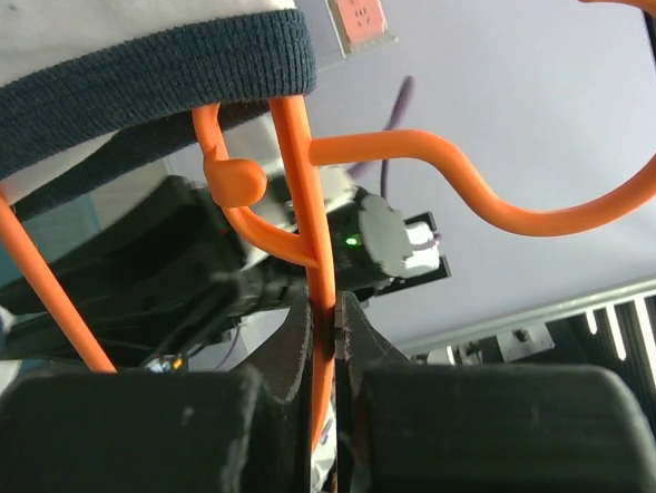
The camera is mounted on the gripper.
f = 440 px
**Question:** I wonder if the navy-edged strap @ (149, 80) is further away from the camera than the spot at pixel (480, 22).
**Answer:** nope

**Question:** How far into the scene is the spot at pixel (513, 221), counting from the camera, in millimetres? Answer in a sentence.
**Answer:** The camera is separated from the spot at pixel (513, 221) by 106 millimetres.

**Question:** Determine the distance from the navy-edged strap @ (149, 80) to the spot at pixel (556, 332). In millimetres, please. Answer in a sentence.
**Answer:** The segment joining the navy-edged strap @ (149, 80) and the spot at pixel (556, 332) has a length of 1079 millimetres.

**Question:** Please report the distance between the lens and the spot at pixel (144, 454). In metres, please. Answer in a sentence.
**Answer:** From the lens, the spot at pixel (144, 454) is about 0.031 metres away.

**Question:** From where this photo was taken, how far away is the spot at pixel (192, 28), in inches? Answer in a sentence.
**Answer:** The range from the camera to the spot at pixel (192, 28) is 3.2 inches.

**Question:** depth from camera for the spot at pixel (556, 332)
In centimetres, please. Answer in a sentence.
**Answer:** The range from the camera to the spot at pixel (556, 332) is 98.1 centimetres.

